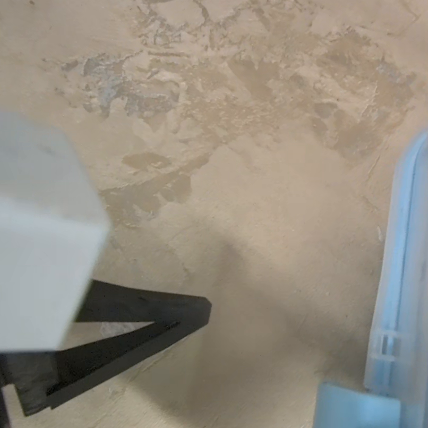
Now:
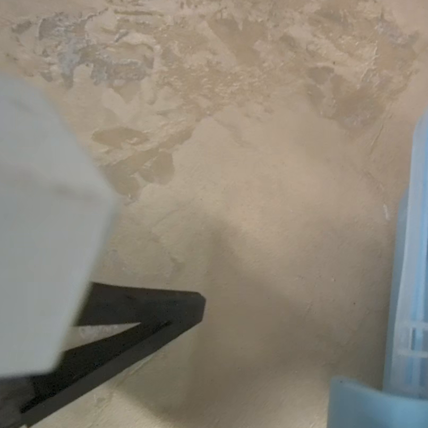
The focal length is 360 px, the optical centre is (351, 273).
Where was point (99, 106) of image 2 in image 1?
[129, 134]
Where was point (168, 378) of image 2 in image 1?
[175, 376]
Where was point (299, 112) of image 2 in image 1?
[304, 142]
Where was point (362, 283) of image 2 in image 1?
[354, 298]
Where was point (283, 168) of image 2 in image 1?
[287, 192]
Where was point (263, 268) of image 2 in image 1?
[265, 281]
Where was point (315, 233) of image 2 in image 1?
[313, 251]
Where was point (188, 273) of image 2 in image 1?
[199, 282]
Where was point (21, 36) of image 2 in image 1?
[69, 73]
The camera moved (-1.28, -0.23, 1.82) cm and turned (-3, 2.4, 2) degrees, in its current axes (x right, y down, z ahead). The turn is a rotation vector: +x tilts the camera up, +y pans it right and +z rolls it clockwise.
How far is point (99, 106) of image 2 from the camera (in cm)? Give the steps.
In image 1: (129, 134)
Lens distortion: small, but non-square pixels can throw off triangulation
Depth by eye ≈ 20.3 cm
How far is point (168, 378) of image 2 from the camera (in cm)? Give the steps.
In image 1: (175, 376)
Lens distortion: small, but non-square pixels can throw off triangulation
Depth by eye ≈ 18.2 cm
